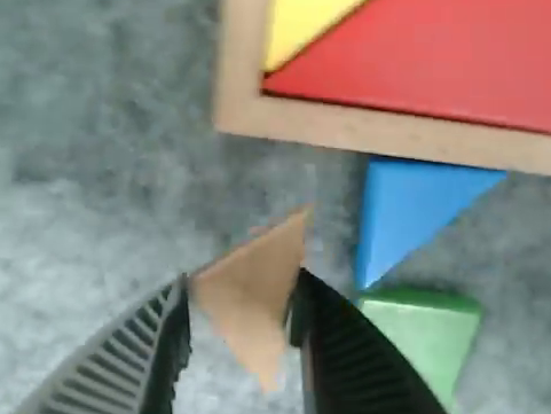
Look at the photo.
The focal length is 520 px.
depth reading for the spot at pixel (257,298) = 5.3 inches
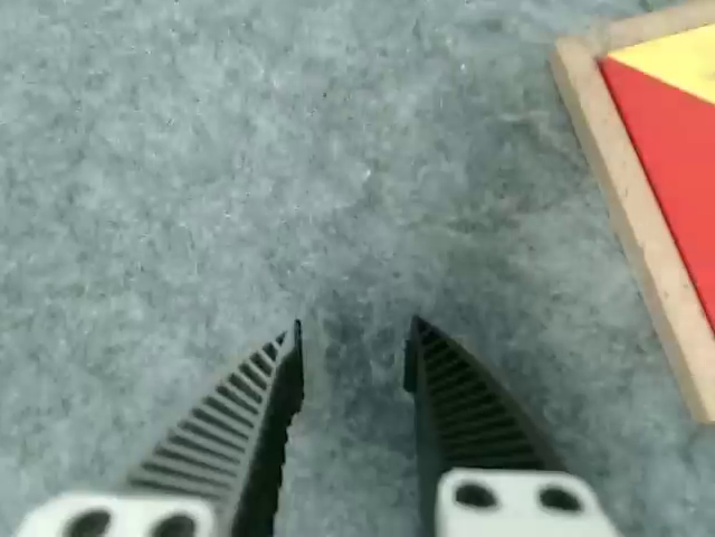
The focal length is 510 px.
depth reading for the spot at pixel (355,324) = 5.6 inches
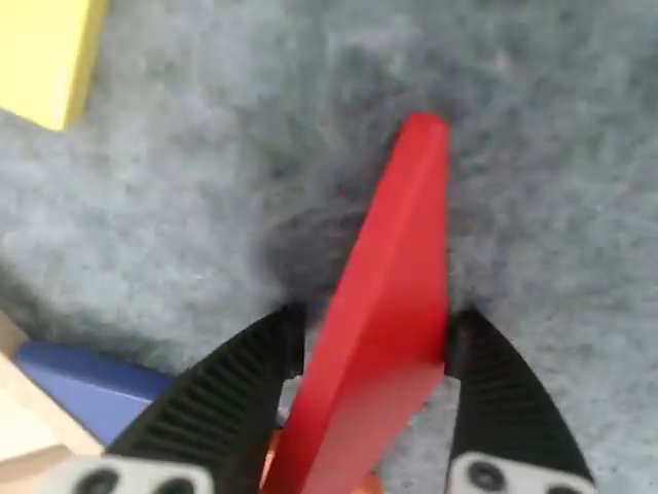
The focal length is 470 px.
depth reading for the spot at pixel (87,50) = 3.2 inches
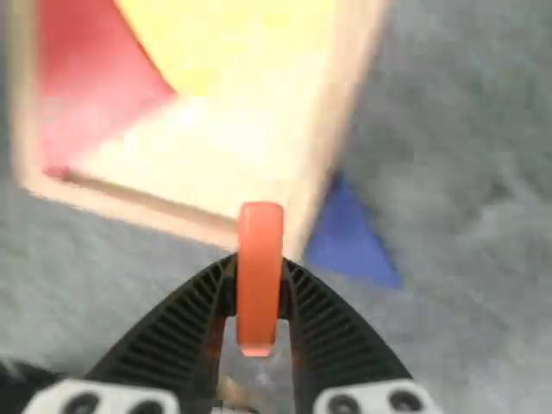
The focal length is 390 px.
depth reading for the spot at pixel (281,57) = 5.8 inches
